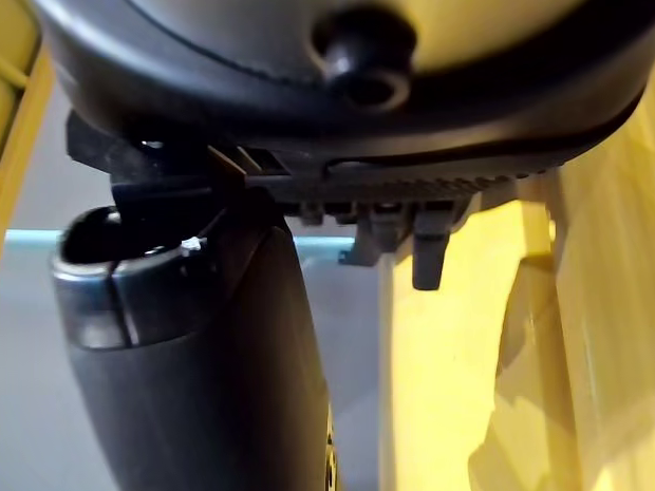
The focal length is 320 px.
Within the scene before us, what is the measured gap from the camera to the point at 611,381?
7.0 cm

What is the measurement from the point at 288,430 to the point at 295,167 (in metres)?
0.05

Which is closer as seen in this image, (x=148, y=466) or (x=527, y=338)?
(x=148, y=466)

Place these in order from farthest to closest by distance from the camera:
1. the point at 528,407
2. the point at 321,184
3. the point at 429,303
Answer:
the point at 429,303, the point at 528,407, the point at 321,184

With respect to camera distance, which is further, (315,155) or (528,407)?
(528,407)

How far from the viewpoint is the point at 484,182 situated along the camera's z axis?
0.07 m

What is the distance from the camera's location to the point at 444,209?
0.09m

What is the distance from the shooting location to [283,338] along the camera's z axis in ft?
0.20

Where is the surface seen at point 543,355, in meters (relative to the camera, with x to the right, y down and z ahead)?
(0.062, 0.032, 0.090)

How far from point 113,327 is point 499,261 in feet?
0.34

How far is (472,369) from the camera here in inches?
4.45

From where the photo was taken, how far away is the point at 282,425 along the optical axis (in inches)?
2.36

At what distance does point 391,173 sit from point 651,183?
0.314 feet

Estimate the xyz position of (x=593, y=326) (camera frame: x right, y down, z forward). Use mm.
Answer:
(64, 20, 76)

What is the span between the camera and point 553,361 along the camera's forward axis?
87mm

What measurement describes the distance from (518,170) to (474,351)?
76mm

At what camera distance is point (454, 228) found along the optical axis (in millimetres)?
103

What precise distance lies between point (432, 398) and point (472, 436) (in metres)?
0.02

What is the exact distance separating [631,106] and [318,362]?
0.258 ft

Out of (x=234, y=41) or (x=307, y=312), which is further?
(x=307, y=312)

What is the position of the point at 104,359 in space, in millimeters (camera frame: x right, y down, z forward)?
(-34, 17, 49)

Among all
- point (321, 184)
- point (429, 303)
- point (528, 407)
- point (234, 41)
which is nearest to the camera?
point (234, 41)

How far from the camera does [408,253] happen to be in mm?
99
